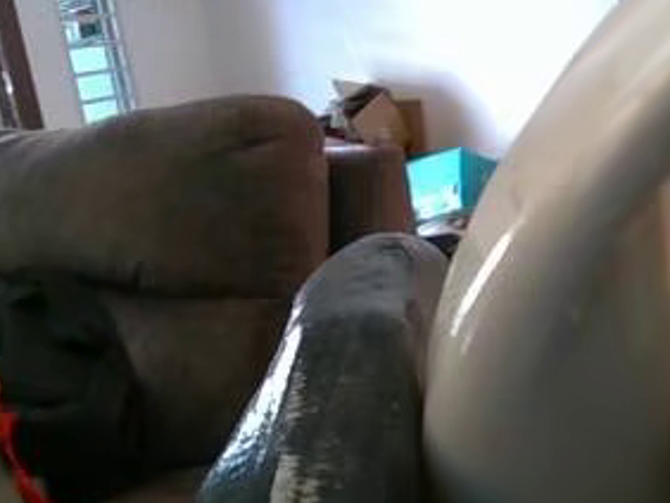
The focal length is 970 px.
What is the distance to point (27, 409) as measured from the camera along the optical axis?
967 millimetres

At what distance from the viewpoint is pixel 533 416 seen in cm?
6.2

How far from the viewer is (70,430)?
0.95 m

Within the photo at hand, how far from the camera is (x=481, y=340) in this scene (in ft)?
0.21

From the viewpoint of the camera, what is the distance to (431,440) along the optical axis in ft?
0.22

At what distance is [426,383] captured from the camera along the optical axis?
0.228 ft

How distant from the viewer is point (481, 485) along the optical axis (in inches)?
2.53

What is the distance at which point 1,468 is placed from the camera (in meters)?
1.03
